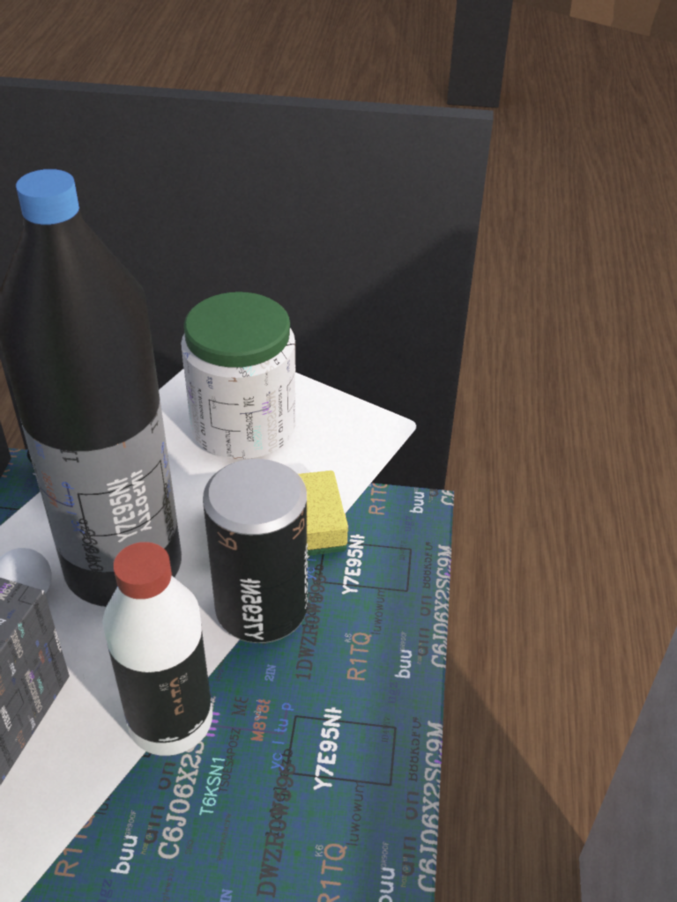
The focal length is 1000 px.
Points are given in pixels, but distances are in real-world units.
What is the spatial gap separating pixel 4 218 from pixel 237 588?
0.631 m

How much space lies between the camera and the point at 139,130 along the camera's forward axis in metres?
0.997

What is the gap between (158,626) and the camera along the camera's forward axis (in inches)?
21.71

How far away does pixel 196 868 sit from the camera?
0.580 metres

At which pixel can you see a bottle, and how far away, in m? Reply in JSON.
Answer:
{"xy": [157, 653], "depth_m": 0.556}

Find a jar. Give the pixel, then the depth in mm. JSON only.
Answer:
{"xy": [240, 374], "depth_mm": 758}

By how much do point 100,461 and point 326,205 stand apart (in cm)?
50.9

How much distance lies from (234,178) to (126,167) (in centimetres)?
11.3

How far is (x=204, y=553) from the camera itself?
0.752 m

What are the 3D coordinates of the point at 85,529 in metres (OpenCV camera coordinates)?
(-0.167, 0.052, 0.657)

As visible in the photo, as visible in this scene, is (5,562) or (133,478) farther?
(5,562)

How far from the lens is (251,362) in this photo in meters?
0.755

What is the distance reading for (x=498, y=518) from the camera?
1.649 metres

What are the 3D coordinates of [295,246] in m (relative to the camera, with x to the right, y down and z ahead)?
(-0.046, -0.220, 1.069)

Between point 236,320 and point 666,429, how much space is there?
1.241 metres

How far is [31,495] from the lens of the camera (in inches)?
31.19

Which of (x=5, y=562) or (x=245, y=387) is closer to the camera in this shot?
(x=5, y=562)

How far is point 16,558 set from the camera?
2.272ft

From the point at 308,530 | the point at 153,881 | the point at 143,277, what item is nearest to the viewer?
the point at 153,881
